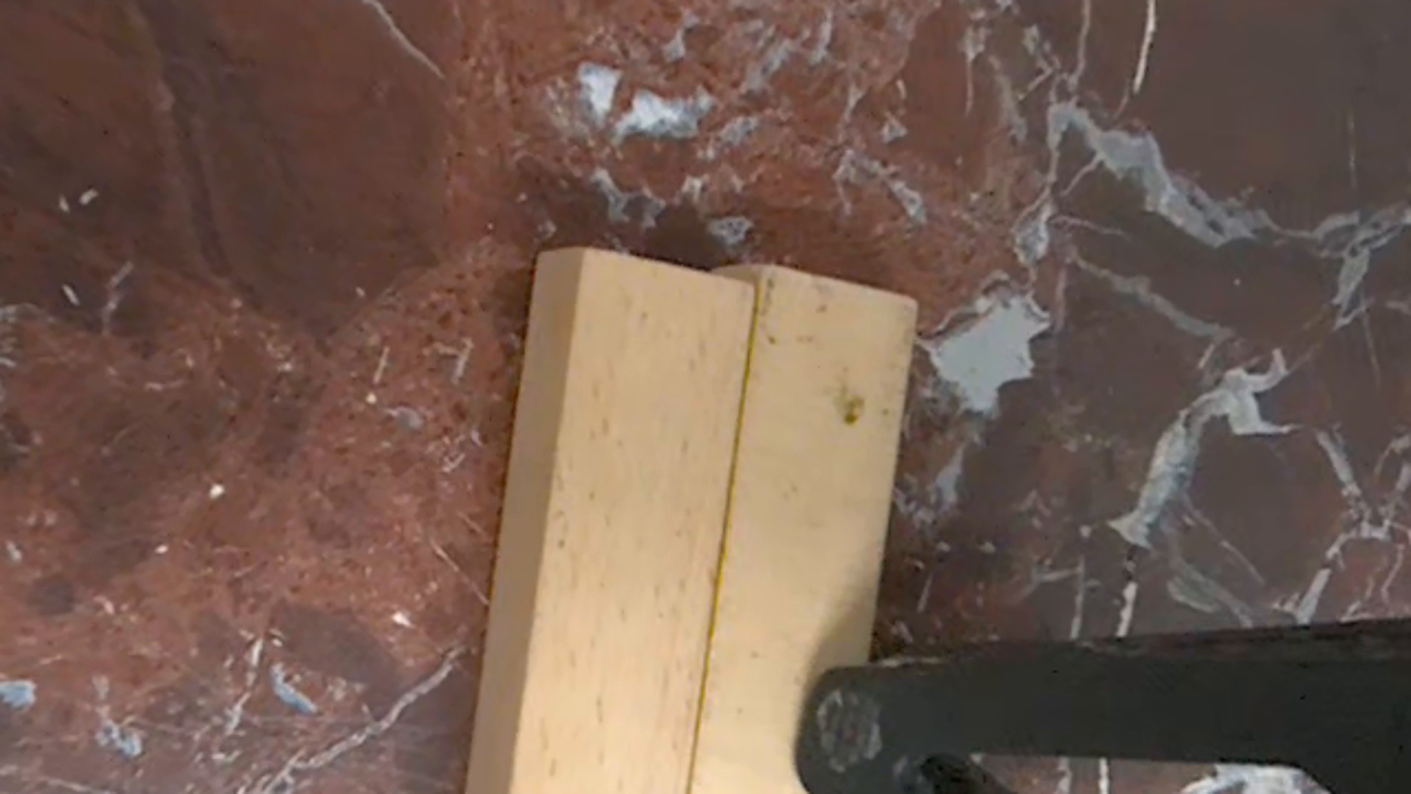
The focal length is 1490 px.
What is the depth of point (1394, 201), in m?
0.25
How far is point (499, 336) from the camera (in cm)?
18.9
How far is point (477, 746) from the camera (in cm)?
18.7
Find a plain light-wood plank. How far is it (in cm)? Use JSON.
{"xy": [638, 329], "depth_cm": 18.1}
